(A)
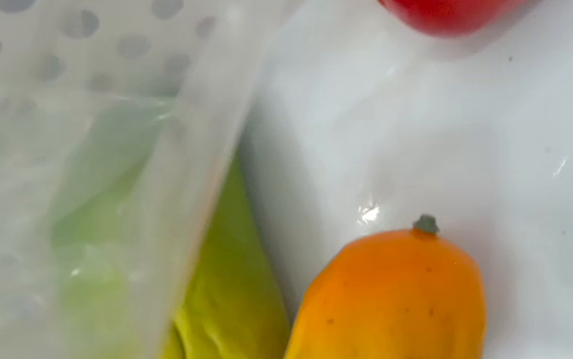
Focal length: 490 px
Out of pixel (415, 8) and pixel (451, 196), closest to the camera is pixel (415, 8).
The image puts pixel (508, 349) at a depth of 4.8 in.
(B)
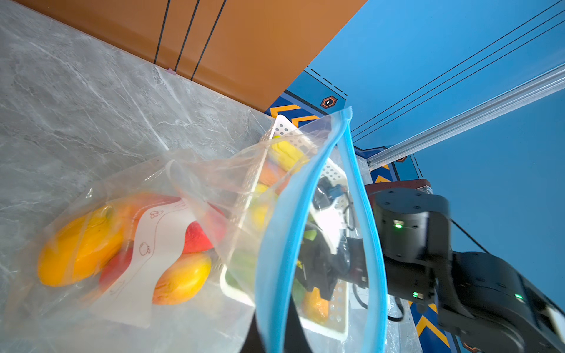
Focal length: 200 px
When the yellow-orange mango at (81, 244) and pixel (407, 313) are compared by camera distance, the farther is pixel (407, 313).
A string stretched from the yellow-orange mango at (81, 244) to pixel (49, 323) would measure 3.1 in.
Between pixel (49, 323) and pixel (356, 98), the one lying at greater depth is pixel (356, 98).
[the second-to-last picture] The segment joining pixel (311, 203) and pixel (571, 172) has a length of 3.1 in.
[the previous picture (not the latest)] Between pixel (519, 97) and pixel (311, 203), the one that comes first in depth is pixel (519, 97).
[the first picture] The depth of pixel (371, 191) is 5.8 in.
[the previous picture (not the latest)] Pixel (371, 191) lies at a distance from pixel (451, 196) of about 1.0 in.
